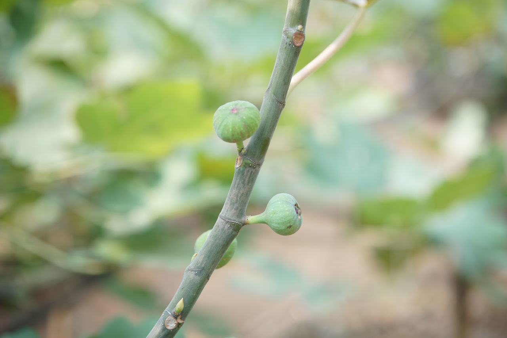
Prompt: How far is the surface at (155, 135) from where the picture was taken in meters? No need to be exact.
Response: 0.62 m

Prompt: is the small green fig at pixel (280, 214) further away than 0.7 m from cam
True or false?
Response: false

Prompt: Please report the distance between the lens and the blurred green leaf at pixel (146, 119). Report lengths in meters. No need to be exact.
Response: 0.59 m

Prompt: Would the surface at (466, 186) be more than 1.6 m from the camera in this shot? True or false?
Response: false

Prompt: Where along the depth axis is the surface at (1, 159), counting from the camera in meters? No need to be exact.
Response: 0.66 m

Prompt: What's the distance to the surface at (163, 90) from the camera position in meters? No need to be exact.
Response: 0.57 m

